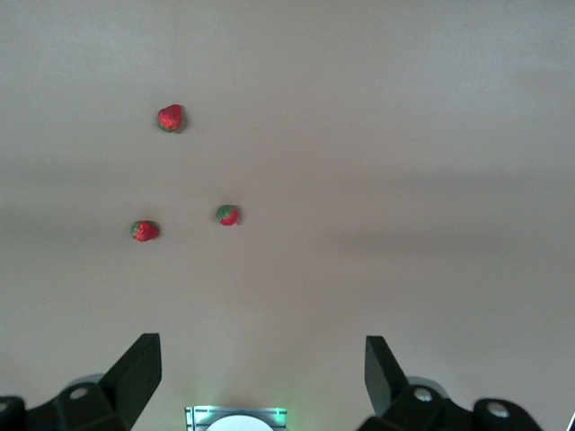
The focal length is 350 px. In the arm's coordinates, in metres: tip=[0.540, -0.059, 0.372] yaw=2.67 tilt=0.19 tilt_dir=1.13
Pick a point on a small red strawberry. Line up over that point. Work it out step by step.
Small red strawberry: pixel (168, 116)
Going straight down, the gripper lands at: (278, 180)
Offset right in the image: about -0.142 m
Offset up in the image: about 0.096 m
Image right, in the arm's axes = (cos(yaw), sin(yaw)) = (cos(2.67), sin(2.67)) = (-0.891, 0.454)
Image up, in the arm's axes = (-sin(yaw), cos(yaw)) = (-0.454, -0.891)
Move = offset right * image right + offset up * image up = -0.142 * (-0.891, 0.454) + 0.096 * (-0.454, -0.891) = (0.083, -0.150) m
Target = tip + move = (0.540, -0.059) + (0.083, -0.150) = (0.623, -0.209) m
Length of the move = sqrt(0.083^2 + (-0.150)^2) = 0.171 m
Lined up before the move (within 0.02 m)? 0.171 >= 0.02, so no
